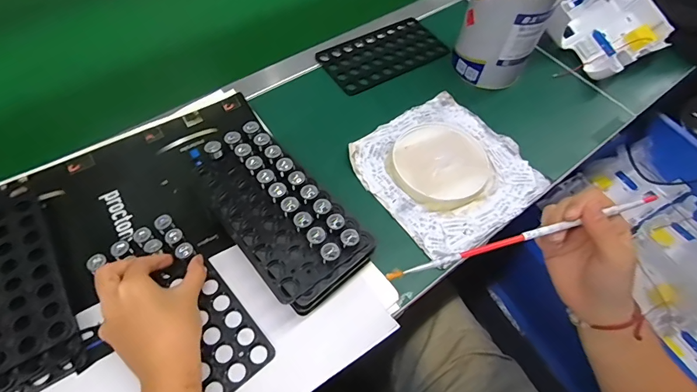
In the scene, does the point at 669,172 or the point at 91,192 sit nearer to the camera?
the point at 91,192

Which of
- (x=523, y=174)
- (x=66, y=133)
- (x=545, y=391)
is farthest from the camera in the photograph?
(x=66, y=133)

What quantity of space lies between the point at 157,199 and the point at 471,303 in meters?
0.708

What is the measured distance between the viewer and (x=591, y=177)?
811 millimetres

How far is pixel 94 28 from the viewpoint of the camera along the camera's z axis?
41.55 inches

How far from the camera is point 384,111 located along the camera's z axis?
0.552 meters

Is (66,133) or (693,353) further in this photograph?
(66,133)

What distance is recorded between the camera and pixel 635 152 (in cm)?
85.5

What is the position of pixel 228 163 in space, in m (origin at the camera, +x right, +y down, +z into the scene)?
(-0.130, -0.036, 0.431)

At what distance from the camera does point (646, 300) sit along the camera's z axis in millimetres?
710

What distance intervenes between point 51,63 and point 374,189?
1.017 metres

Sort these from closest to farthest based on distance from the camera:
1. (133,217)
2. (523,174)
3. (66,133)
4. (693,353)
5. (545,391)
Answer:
(133,217) → (523,174) → (693,353) → (545,391) → (66,133)

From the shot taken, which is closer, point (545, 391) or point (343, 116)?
point (343, 116)

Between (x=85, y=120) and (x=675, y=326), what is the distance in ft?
4.645

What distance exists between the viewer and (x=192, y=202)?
0.459 meters

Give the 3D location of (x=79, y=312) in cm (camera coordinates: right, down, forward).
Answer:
(-25.8, 11.2, 38.1)

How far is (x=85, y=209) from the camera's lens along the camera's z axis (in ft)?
1.458

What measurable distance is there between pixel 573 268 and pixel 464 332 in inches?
10.31

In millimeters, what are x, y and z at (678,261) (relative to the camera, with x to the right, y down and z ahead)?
(575, 114, 694)

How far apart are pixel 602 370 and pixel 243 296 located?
1.169 ft

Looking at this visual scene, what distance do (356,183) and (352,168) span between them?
0.068 feet

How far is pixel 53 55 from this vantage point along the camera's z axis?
102.2 centimetres

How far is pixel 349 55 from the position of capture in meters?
0.608
